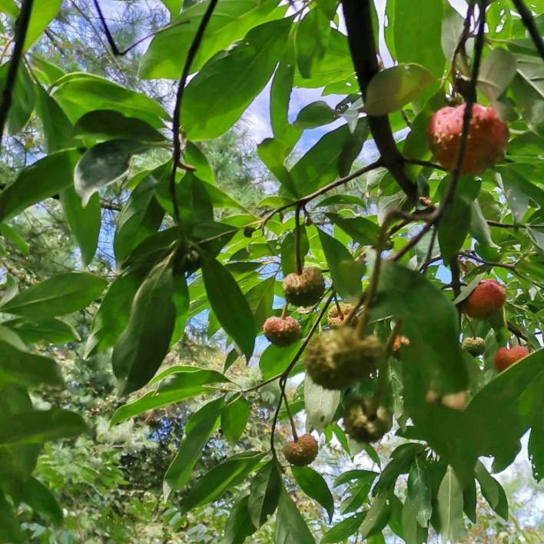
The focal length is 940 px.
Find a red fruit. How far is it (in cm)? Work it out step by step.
Pixel: (477, 137)
Opposite edges: (427, 131), (506, 144)
Size in the image = sqrt((506 - 427)**2 + (144 - 131)**2) = 80 px
True size ~ 3.3 cm
Distance = focal length * true size / size in the image = 940 * 3.3 / 80 = 38.8 cm
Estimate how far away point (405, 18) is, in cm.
46.2
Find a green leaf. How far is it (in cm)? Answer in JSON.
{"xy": [216, 36], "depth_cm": 50.7}
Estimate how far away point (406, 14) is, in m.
0.46
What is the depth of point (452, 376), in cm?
30.3
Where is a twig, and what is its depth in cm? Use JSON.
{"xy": [187, 71], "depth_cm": 40.3}
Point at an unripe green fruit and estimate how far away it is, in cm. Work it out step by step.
Pixel: (343, 357)
Opposite edges: (305, 366), (383, 349)
Size in the image = sqrt((383 - 305)**2 + (366 - 349)**2) = 80 px
True size ~ 2.7 cm
Distance = focal length * true size / size in the image = 940 * 2.7 / 80 = 31.7 cm
